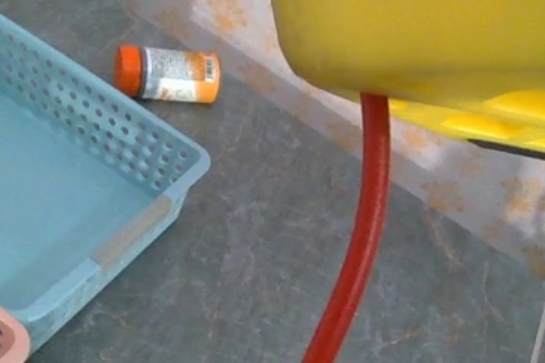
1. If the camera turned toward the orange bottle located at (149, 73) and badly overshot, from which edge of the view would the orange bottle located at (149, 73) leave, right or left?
Right
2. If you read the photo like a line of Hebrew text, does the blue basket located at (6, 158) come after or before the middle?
After
